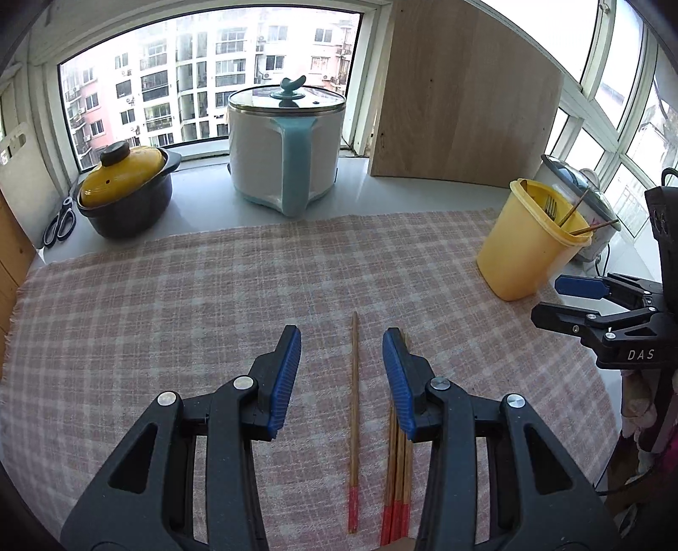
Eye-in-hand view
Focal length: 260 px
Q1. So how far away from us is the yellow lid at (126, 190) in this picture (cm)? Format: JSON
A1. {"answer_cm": 23.6}

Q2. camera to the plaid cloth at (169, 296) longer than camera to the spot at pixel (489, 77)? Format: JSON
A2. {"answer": false}

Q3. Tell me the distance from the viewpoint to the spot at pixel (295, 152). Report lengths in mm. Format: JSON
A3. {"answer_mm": 258}

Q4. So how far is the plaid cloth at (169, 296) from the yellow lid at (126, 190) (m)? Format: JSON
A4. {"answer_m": 0.151}

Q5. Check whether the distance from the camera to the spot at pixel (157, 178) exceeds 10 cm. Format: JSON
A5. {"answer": true}

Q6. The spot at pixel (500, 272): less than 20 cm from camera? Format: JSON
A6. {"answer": false}

